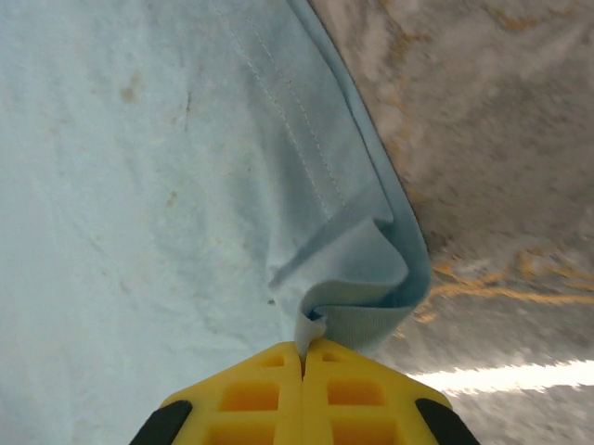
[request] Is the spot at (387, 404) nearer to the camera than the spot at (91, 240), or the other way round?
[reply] the spot at (387, 404)
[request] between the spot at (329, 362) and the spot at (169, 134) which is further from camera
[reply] the spot at (169, 134)
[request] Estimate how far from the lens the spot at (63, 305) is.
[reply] approximately 10.1 in
